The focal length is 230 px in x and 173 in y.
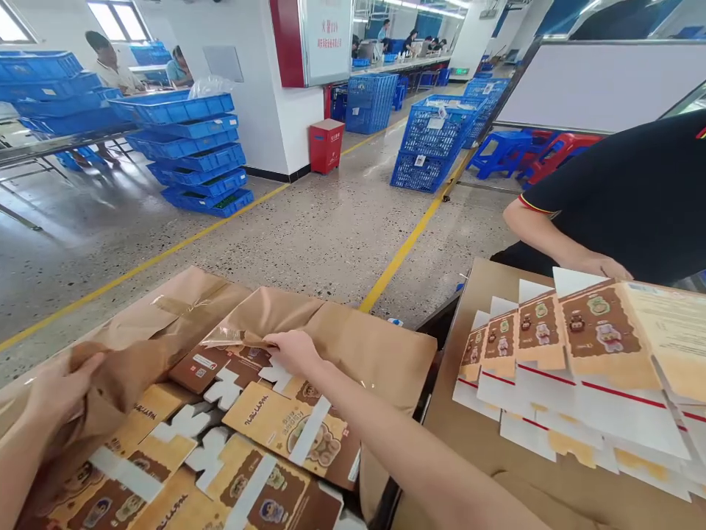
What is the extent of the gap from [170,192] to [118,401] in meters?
2.005

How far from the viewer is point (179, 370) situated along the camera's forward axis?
354 millimetres

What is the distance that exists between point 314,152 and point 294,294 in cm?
224.0

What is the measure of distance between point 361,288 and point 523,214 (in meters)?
0.891

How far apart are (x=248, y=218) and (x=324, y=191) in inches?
32.43

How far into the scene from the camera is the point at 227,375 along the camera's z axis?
348mm

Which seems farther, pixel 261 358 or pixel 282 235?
pixel 282 235

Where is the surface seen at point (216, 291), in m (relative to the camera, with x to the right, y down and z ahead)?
(-0.403, 0.102, 0.628)

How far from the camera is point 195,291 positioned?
0.624 metres

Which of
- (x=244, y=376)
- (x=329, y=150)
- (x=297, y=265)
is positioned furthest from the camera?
(x=329, y=150)

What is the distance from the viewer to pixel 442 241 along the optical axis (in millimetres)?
1859

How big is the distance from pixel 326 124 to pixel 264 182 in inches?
32.66

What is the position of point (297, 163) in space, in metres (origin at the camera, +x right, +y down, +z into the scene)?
(-0.525, -1.257, 2.103)

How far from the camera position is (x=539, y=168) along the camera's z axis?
2448 millimetres

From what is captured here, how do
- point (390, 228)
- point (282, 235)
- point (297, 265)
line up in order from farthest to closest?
point (390, 228) → point (282, 235) → point (297, 265)

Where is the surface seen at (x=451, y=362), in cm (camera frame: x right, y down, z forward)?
(18.0, 23.9, 44.7)

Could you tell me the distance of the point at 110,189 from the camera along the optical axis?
2138 mm

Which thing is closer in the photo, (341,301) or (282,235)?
(341,301)

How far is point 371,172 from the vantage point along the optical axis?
2.569 m

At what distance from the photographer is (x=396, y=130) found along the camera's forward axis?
3848 millimetres

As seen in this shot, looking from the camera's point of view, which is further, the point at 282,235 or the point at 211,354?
the point at 282,235

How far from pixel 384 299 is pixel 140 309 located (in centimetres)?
111.7

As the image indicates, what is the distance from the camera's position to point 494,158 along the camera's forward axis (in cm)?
255.9
